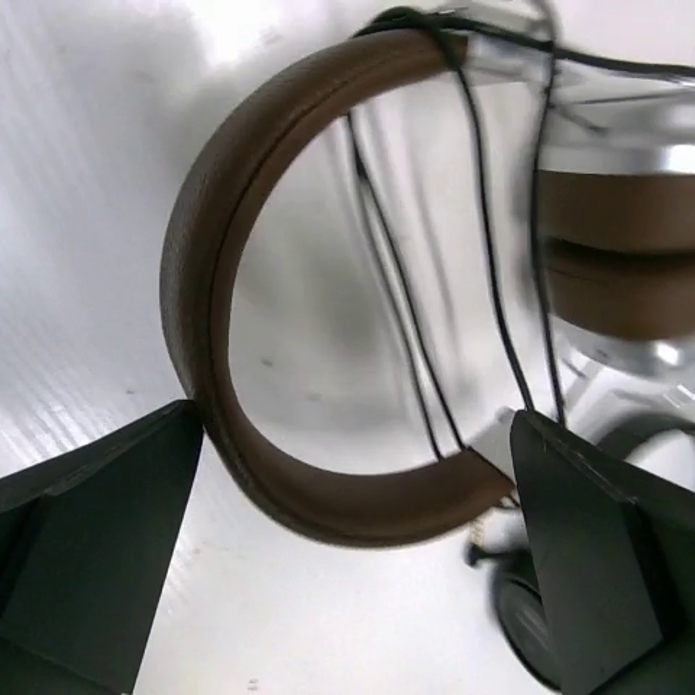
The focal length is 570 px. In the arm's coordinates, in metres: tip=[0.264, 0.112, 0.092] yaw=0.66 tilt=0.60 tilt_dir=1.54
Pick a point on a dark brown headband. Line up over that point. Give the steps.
Dark brown headband: at (199, 275)
Spot straight below the gripper: (280, 319)
Error right in the picture: about -0.034 m
Error up in the picture: about 0.041 m
Picture right, in the arm's axes = (cos(yaw), sin(yaw)) = (cos(0.66), sin(0.66)) = (0.790, 0.613)
Picture up, in the arm's axes = (-sin(yaw), cos(yaw)) = (-0.613, 0.790)
Move = error right * picture right + error up * picture up = -0.034 * (0.790, 0.613) + 0.041 * (-0.613, 0.790) = (-0.052, 0.012) m
Target = tip + move = (0.264, 0.112) + (-0.052, 0.012) = (0.212, 0.124) m
Distance to move = sqrt((-0.052)^2 + 0.012^2) = 0.053 m
Already lined up (within 0.02 m)? 0.053 >= 0.02, so no
